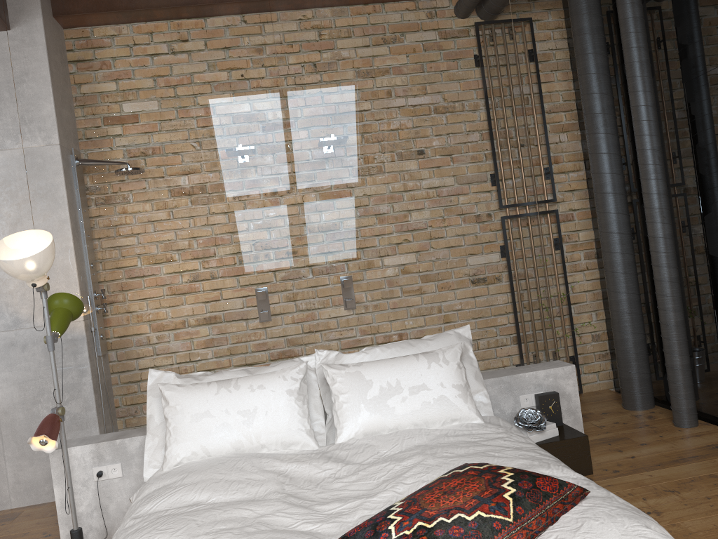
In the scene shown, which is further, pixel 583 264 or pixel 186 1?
pixel 583 264

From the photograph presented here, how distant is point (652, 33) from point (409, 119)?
163 centimetres

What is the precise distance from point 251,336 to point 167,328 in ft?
1.49

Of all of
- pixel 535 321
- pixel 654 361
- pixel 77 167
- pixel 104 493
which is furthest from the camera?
pixel 654 361

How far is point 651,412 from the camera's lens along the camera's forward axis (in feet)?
13.4

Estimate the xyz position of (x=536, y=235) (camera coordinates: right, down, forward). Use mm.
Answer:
(1049, -201, 3684)

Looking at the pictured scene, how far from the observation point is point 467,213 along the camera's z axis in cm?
363

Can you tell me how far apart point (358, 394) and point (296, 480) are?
1.86 feet

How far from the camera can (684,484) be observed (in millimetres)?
2876

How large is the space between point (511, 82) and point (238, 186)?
5.63ft

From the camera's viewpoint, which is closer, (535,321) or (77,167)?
(77,167)

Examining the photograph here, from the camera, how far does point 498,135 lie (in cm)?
367

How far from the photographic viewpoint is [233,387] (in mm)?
2932

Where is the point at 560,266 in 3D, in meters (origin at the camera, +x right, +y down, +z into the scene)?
(1.53, -0.02, 4.72)

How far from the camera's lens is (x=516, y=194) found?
3.67m

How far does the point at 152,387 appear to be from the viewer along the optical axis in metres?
3.15

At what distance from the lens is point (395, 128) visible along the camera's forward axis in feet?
11.8

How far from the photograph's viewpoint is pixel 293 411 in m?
2.89

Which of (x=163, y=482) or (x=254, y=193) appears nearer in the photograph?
(x=163, y=482)

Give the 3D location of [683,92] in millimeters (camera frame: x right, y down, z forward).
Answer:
(1889, -1029, 3615)

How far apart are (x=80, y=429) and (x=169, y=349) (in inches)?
24.8

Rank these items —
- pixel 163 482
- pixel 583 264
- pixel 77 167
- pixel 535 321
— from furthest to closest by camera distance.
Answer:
pixel 583 264 > pixel 535 321 > pixel 77 167 > pixel 163 482

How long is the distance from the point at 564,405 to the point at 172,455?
2.10 m
